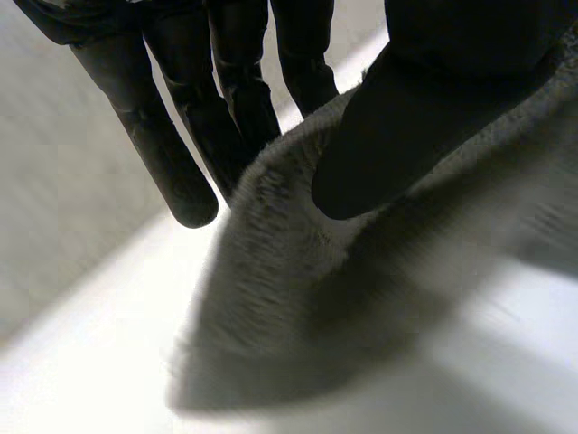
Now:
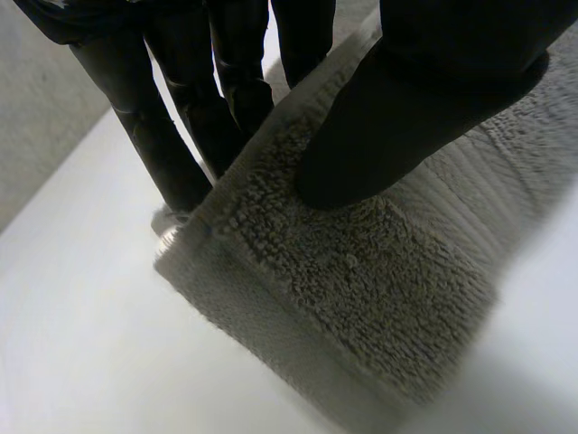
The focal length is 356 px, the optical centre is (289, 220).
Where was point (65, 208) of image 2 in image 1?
[84, 328]
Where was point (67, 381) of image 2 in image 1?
out of view
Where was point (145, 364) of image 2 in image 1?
out of view
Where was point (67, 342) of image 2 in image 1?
out of view
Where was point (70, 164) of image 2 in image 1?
[117, 268]
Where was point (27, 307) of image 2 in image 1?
out of view
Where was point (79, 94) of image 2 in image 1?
[146, 192]
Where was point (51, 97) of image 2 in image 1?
[117, 193]
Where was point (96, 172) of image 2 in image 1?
[132, 285]
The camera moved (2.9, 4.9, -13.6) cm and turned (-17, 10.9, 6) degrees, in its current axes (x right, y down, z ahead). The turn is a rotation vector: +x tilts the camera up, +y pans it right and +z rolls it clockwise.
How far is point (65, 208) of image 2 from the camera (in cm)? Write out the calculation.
In image 1: (84, 328)
Lens distortion: small
With the camera's turn undone = (84, 328) rotated by (17, -10.9, -6) degrees = (6, 252)
Parallax in x = 6 - 65 = -59 px
Pixels from centre = 6 - 289 = -283 px
Depth = (focal length · move right - pixels from centre · move ahead) / parallax = (356 · 2.9 - (-283) · (-13.6)) / (-59) = (1032.4 - 3848.8) / (-59) = -2816.4 / (-59) = 47.7 cm
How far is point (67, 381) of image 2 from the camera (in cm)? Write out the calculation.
In image 1: out of view, so can't triangulate
Depth by eye ≈ 29.4 cm
